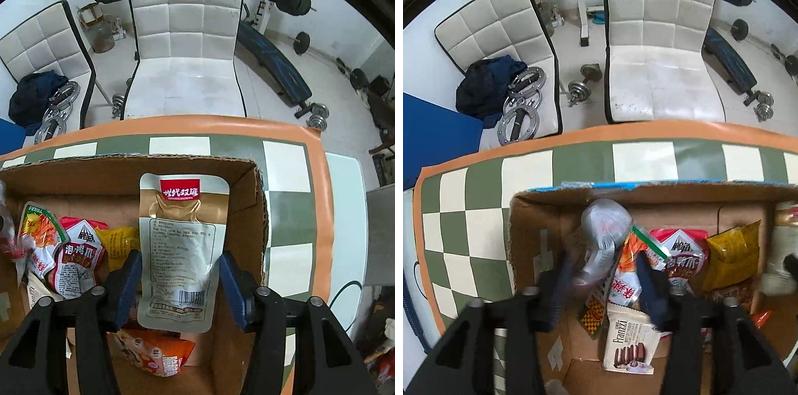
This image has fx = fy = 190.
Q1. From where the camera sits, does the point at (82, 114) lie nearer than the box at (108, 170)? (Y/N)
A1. N.

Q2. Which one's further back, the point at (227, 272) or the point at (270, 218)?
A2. The point at (270, 218).

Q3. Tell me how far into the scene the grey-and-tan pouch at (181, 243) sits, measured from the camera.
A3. 0.115m.

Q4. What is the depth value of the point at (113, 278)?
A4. 0.082m.

